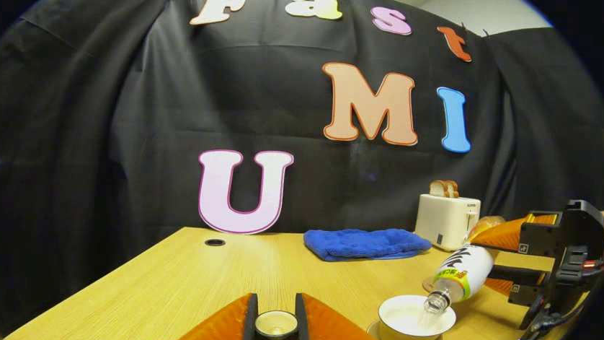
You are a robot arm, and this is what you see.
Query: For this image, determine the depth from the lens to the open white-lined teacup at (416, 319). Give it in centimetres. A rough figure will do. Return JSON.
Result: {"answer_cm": 16}
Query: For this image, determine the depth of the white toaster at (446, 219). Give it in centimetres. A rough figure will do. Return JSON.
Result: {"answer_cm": 58}
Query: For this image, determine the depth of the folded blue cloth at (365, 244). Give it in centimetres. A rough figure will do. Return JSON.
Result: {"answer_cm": 55}
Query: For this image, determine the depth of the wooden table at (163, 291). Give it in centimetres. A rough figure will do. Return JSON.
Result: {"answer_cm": 25}
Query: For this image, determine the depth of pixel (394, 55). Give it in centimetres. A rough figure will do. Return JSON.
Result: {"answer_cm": 80}
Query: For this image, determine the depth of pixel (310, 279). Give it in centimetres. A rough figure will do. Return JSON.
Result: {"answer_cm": 39}
